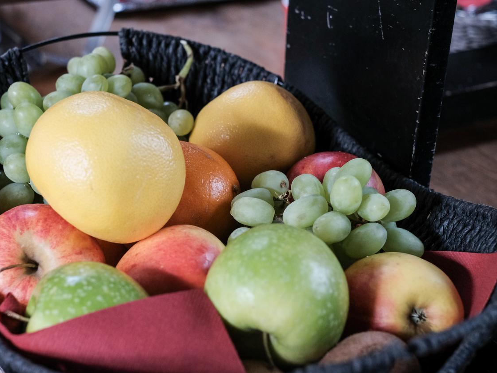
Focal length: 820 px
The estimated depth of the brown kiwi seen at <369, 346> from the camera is 0.446m.
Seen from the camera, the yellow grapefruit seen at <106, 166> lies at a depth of 0.486m.
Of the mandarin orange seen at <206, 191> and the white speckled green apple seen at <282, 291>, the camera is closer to the white speckled green apple.
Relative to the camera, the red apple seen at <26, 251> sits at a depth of 0.512m.
